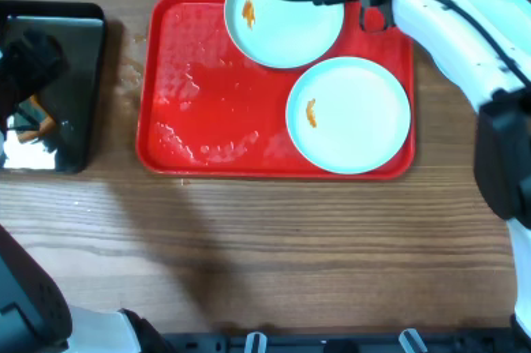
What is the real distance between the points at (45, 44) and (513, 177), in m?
0.58
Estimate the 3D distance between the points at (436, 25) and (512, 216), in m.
0.19
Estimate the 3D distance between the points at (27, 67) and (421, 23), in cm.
48.1
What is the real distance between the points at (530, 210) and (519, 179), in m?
0.04
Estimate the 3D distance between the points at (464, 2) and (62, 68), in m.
0.50
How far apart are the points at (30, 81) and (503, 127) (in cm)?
57.3
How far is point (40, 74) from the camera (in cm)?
76.7
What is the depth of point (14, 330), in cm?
43.9
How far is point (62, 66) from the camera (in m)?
0.79
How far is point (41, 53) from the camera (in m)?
0.78
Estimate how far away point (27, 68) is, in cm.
76.3
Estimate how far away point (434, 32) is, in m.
0.60
